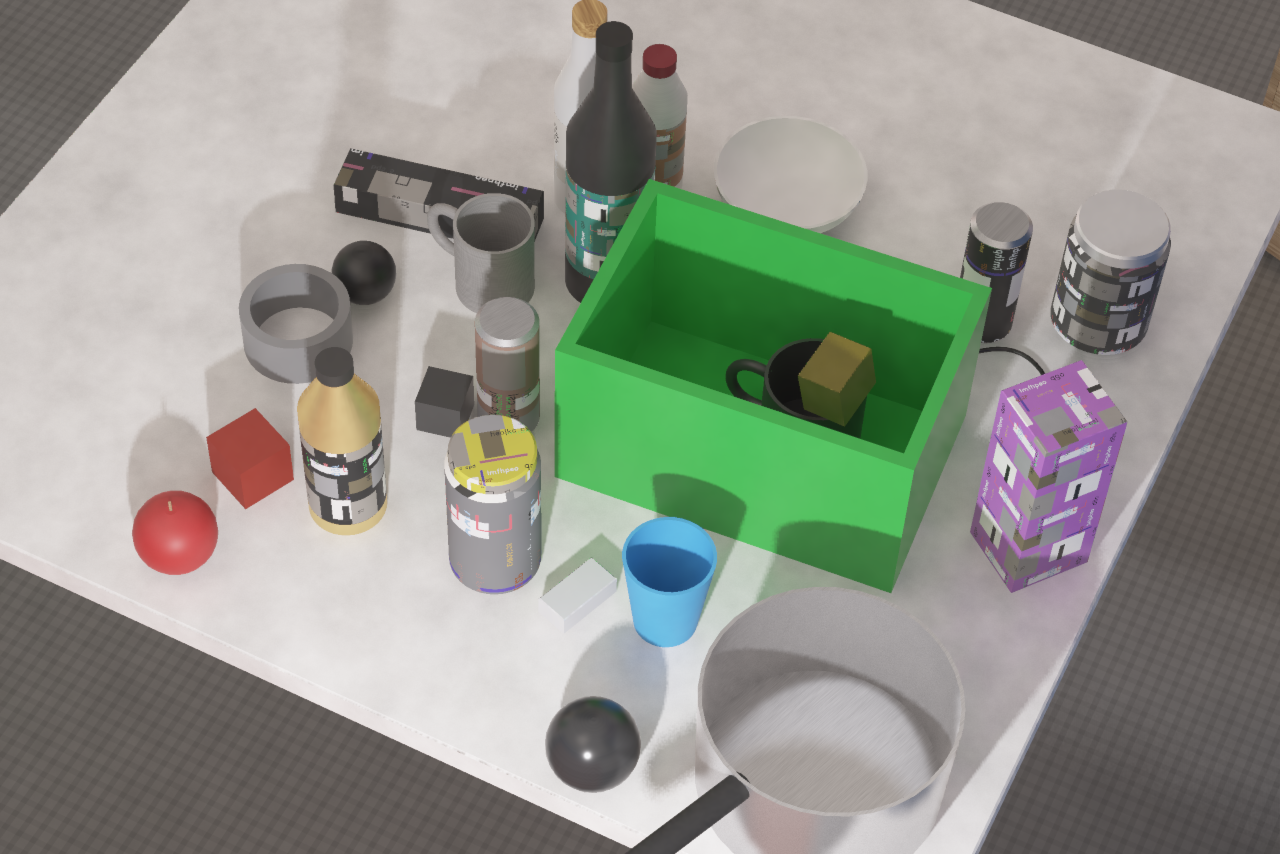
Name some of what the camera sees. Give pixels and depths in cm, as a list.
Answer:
- block (837, 378): 215.6 cm
- cup (668, 578): 216.7 cm

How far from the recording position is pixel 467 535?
2.116m

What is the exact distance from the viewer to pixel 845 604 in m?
2.066

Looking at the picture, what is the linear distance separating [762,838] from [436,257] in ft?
2.200

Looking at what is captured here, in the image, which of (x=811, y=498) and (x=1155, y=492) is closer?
(x=811, y=498)

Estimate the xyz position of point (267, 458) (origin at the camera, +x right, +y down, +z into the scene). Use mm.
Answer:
(-306, 26, 2197)

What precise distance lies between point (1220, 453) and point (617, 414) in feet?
4.653

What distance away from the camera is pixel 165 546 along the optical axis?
2.137m

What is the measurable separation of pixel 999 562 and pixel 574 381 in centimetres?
38.1

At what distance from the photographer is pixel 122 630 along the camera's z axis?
10.339 feet

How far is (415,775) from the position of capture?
3044 millimetres

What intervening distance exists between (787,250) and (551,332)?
249 millimetres

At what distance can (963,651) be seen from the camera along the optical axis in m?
2.160

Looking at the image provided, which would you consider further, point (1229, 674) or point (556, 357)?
point (1229, 674)

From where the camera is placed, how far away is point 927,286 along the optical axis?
218.1 cm

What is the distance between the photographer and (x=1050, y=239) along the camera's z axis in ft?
7.979

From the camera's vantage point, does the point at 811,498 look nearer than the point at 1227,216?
Yes

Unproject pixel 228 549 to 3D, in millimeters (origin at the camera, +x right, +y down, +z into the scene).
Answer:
(-338, 101, 2200)
